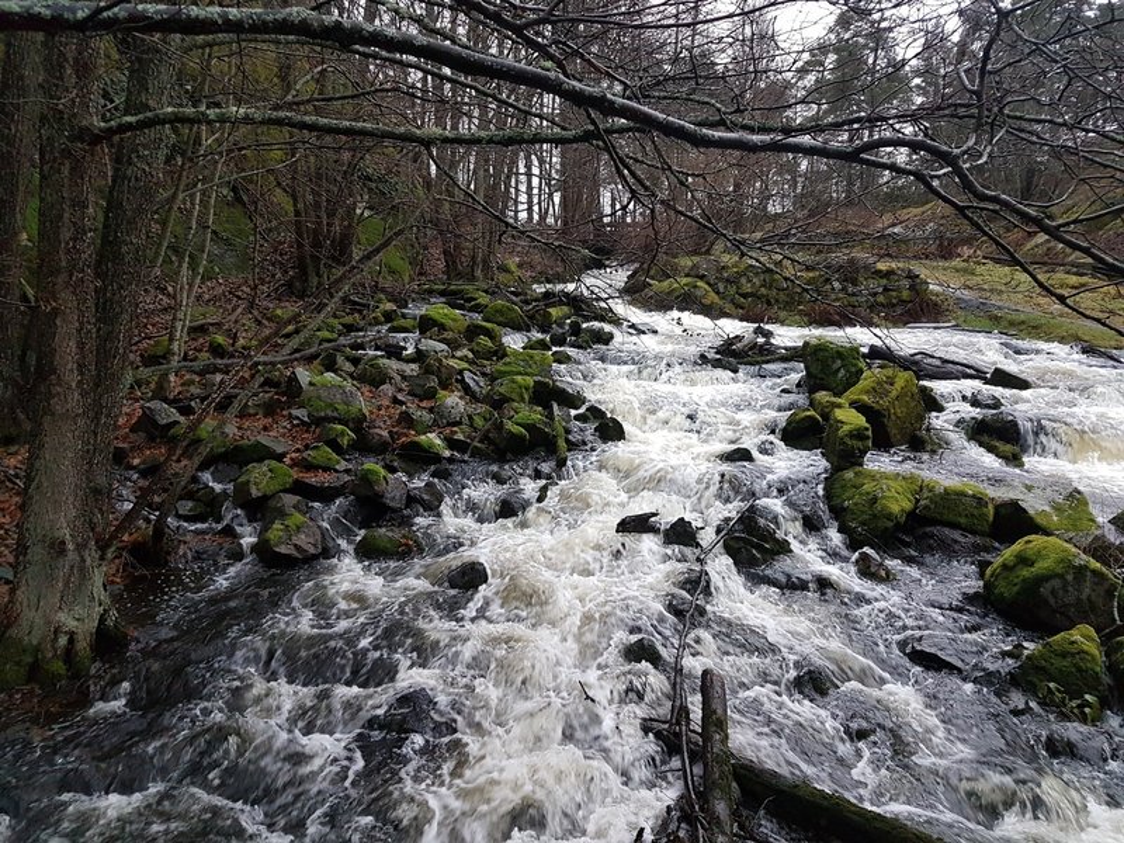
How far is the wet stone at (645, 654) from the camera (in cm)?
517.6
